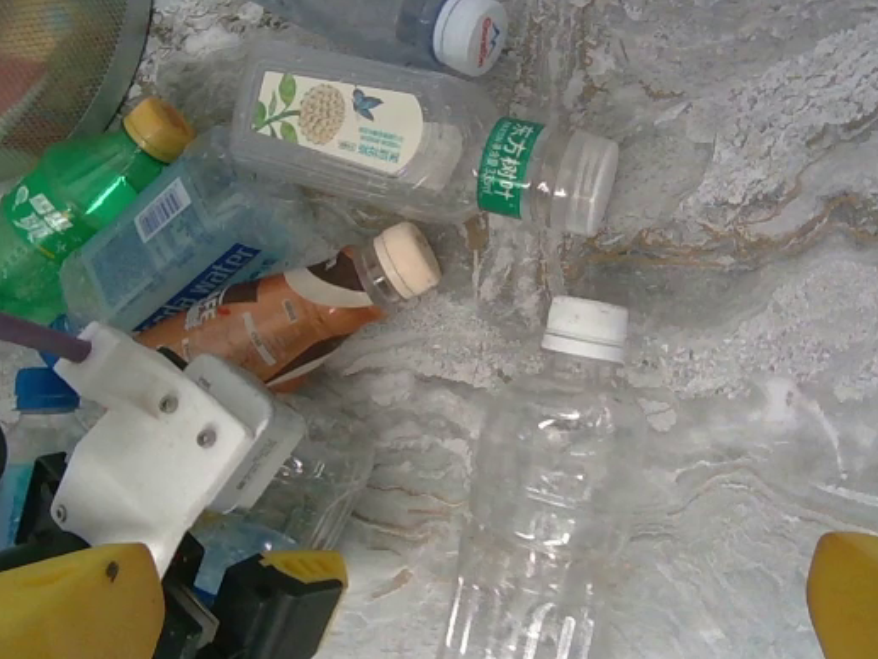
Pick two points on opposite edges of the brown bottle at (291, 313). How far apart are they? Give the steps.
Physical size: about 4.5 cm
Edges: (278, 276), (313, 370)
Apparent size = sqrt((313 - 278)^2 + (370 - 276)^2) = 100 px
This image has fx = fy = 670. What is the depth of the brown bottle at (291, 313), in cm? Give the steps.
Distance = focal length * physical size / apparent size = 670 * 4.5 / 100 = 30.1 cm
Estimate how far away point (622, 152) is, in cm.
28.7
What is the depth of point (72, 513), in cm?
20.4
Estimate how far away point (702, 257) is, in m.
0.272
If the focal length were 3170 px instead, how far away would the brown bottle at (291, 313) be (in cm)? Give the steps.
Distance = focal length * physical size / apparent size = 3170 * 4.5 / 100 = 142.7 cm
